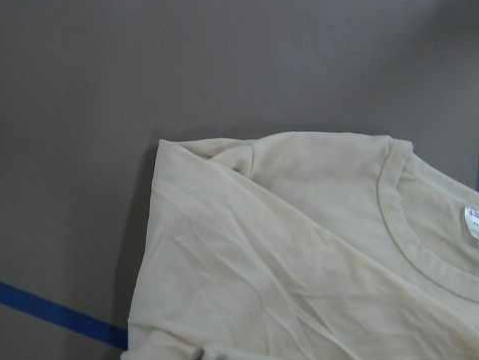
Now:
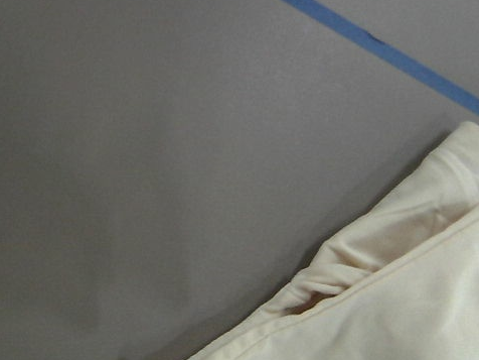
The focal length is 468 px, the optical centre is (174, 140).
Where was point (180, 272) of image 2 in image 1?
out of view
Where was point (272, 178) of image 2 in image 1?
out of view
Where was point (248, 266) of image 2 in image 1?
out of view
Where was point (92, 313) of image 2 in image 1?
out of view
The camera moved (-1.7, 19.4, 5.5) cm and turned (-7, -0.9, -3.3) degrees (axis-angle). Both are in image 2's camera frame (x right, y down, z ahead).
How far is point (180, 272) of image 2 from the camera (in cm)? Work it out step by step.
In image 1: out of view, so can't triangulate
Depth ≈ 20.1 cm
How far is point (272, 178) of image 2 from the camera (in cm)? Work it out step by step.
In image 1: out of view, so can't triangulate
Depth ≈ 21.8 cm
